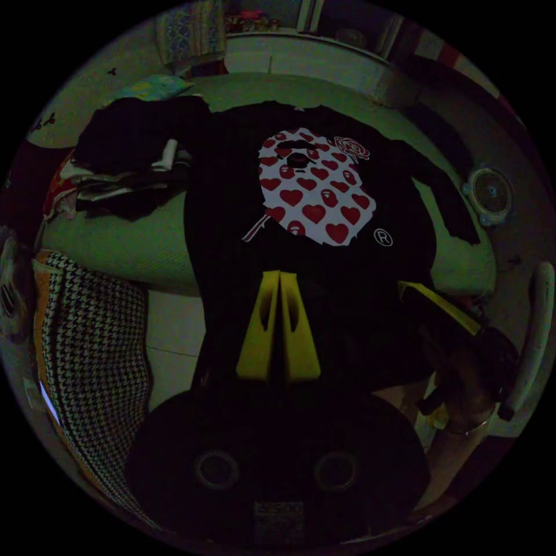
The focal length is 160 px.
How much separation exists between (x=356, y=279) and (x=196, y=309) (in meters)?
1.117

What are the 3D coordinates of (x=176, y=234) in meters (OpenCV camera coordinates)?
(-0.311, -0.147, 0.416)

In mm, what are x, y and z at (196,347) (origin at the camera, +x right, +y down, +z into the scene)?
(-617, 466, 1046)

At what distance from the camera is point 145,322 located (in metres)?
1.036

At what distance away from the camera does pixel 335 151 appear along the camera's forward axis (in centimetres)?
50.4

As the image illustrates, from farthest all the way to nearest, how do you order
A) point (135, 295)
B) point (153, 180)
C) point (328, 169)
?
point (135, 295), point (328, 169), point (153, 180)

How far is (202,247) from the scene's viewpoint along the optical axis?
1.287 ft

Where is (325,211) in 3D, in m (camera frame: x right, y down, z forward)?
(0.127, -0.206, 0.427)

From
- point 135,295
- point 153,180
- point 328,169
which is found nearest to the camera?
point 153,180

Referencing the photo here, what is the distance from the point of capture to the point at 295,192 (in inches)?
17.22

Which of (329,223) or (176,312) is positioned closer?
(329,223)

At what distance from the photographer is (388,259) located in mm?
409

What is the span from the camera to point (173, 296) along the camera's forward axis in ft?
3.660

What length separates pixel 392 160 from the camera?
1.662 feet

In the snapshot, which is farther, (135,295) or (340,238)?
(135,295)

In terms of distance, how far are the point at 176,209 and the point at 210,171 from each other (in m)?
0.166

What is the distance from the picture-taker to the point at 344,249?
0.405 meters

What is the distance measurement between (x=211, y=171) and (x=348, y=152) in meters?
0.539

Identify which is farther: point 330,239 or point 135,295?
point 135,295

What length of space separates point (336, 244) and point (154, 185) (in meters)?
0.554

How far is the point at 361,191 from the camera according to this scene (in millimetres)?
458

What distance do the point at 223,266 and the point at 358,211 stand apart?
416mm

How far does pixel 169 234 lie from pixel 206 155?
0.318 meters
